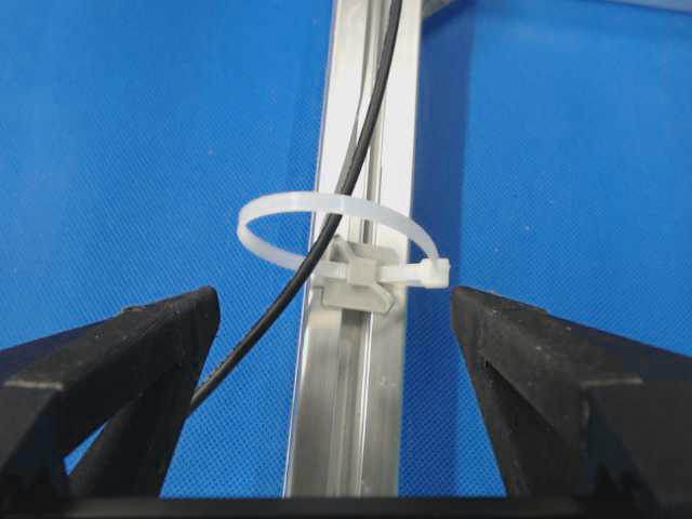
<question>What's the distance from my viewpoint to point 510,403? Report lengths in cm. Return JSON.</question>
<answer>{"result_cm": 12.9}</answer>
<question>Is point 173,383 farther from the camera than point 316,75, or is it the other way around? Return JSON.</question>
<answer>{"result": "point 316,75"}</answer>
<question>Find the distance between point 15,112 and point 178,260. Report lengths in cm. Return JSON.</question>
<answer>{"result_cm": 8.0}</answer>
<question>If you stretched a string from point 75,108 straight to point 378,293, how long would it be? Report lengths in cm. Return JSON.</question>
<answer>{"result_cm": 13.2}</answer>
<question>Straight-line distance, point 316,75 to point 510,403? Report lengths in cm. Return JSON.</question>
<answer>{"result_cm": 17.1}</answer>
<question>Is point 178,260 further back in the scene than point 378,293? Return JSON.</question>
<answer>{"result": true}</answer>
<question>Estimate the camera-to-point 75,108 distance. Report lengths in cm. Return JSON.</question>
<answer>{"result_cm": 24.8}</answer>
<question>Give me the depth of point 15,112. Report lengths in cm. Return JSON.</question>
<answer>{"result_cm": 24.5}</answer>
